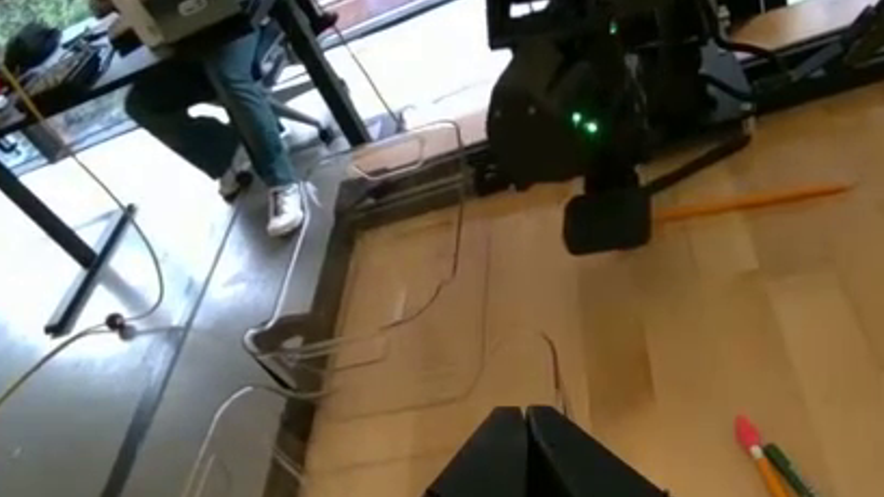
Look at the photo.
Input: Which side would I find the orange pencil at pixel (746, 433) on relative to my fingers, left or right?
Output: right
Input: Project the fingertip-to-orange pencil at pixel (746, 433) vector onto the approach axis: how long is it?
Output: 298 millimeters
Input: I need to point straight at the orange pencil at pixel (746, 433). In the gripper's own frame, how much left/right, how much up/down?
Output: right: 170 millimeters; down: 165 millimeters
